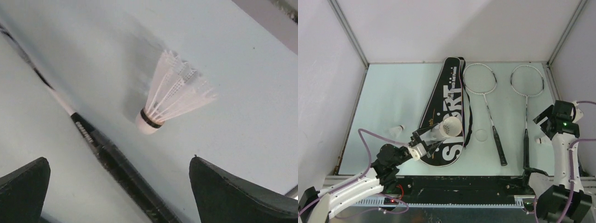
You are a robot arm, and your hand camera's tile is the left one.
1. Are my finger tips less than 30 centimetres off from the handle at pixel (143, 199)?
Yes
